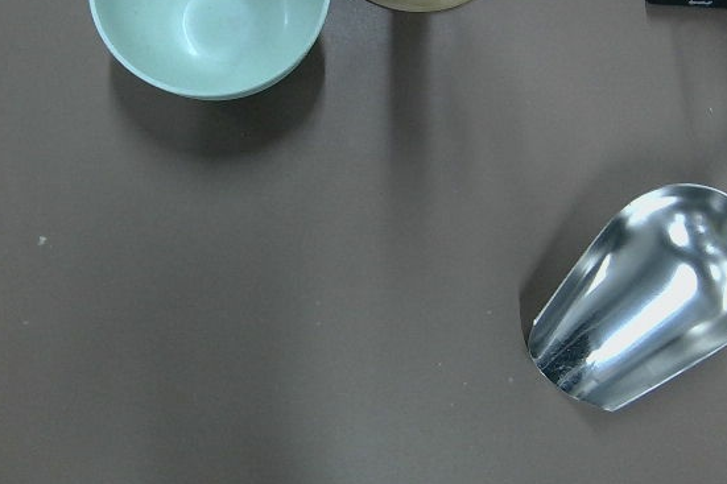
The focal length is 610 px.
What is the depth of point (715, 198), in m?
0.356
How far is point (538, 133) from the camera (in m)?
0.399
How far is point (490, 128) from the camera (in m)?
0.398
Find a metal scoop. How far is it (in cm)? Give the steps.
Pixel: (676, 277)
Edge pixels: (630, 203), (720, 347)
Span in pixels = √((720 - 630)² + (347 - 203)²) = 170 px
True span ≈ 9.7 cm
Depth = focal length × true span / span in pixels = 610 × 9.7 / 170 = 34.8 cm
